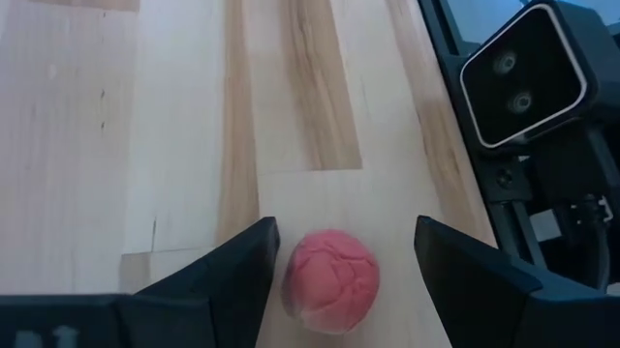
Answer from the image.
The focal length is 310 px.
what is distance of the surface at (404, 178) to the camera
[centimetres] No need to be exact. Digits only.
11
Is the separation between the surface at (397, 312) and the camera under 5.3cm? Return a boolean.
false
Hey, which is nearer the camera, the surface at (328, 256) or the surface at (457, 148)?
surface at (328, 256)
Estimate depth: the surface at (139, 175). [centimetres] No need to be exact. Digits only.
9
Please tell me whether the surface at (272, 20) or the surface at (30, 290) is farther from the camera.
surface at (272, 20)
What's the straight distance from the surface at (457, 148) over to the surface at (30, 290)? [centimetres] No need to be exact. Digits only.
14
